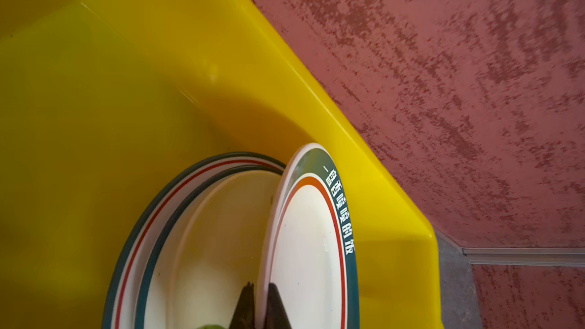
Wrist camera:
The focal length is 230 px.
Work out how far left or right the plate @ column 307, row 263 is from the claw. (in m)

right by 0.035 metres

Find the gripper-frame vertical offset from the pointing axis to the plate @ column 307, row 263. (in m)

down by 0.041 metres

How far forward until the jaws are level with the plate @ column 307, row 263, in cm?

5.3 centimetres

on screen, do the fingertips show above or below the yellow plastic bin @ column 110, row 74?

below

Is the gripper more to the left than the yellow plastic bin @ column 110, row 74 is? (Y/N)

N

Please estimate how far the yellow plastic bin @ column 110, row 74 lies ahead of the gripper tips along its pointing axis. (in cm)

11.5 centimetres

